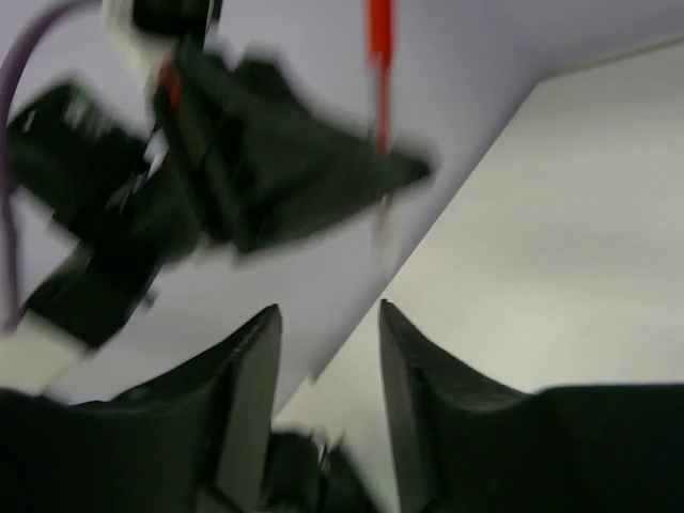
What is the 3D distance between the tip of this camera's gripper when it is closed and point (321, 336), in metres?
0.603

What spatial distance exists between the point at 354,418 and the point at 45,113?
1.648 feet

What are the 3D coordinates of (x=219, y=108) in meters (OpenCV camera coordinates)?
(-0.055, -0.067, 0.187)

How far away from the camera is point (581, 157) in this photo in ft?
1.841

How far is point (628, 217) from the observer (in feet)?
1.475

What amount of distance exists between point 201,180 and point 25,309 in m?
0.163

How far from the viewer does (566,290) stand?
1.487 feet

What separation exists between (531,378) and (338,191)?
0.346 m

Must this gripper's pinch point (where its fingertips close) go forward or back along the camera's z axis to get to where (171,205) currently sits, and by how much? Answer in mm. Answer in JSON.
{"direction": "forward", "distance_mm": 73}

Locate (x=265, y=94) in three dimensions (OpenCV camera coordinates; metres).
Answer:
(-0.038, -0.080, 0.205)

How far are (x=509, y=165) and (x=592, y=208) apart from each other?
0.698ft

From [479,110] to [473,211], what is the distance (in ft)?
0.698

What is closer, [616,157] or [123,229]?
[123,229]

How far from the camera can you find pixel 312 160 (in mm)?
173

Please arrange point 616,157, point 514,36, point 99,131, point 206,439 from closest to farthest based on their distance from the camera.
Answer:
1. point 206,439
2. point 99,131
3. point 616,157
4. point 514,36

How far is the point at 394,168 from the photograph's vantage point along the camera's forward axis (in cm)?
15.6

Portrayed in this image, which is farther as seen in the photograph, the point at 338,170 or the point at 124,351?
the point at 124,351

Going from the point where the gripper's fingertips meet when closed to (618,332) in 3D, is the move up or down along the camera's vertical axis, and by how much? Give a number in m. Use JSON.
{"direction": "down", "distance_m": 0.048}

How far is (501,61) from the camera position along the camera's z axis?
2.500ft

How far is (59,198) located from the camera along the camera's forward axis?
232mm

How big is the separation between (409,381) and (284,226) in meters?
0.118

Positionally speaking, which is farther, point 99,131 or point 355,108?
point 355,108

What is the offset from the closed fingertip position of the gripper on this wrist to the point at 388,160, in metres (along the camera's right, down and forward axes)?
(0.022, -0.056, 0.009)

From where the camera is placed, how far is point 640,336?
14.38 inches

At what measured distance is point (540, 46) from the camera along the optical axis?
2.424ft

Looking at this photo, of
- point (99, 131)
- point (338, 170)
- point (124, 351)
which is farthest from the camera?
point (124, 351)

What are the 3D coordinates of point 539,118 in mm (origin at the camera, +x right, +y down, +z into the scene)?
(326, -237, 701)
